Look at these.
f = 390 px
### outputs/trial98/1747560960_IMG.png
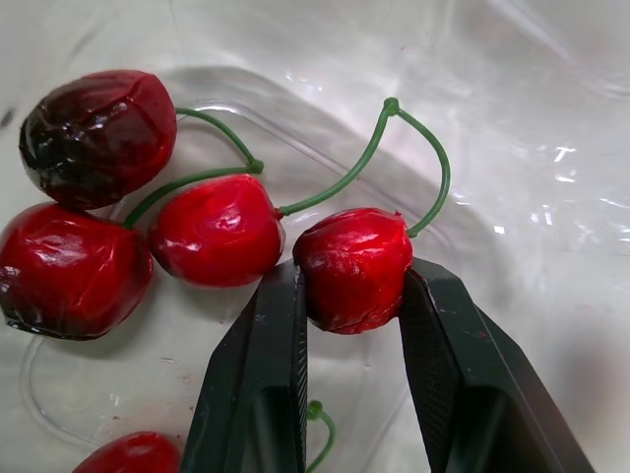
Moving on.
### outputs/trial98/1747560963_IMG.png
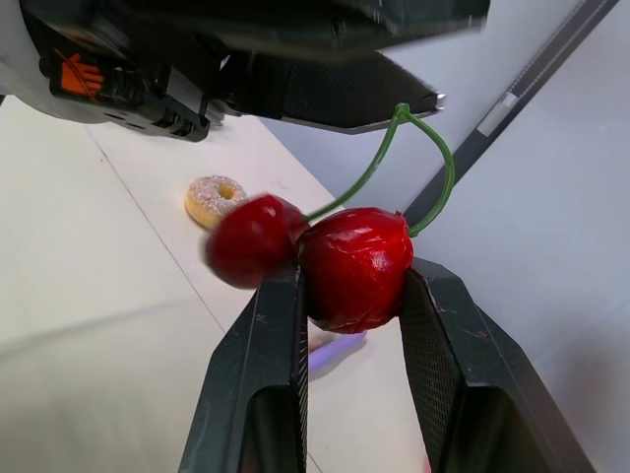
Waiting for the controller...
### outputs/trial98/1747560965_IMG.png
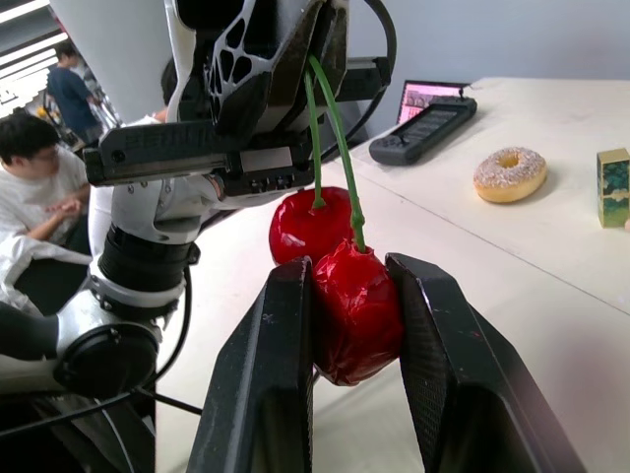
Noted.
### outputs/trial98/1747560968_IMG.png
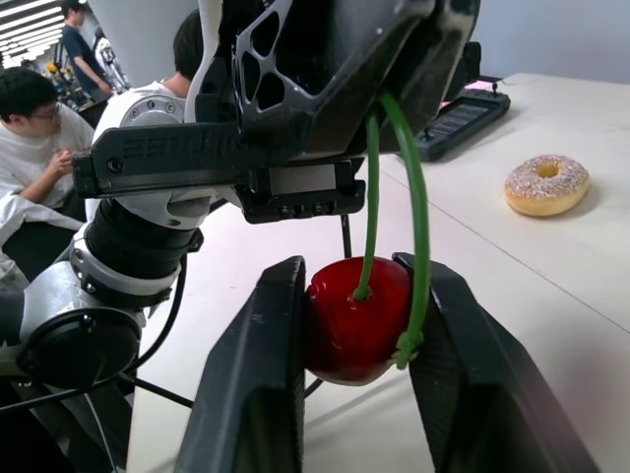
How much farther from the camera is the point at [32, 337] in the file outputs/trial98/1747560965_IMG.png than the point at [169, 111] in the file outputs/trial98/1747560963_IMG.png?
157mm
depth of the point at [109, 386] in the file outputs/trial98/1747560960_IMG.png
109mm
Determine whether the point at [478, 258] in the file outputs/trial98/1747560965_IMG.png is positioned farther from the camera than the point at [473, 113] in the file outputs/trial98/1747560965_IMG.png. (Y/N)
N
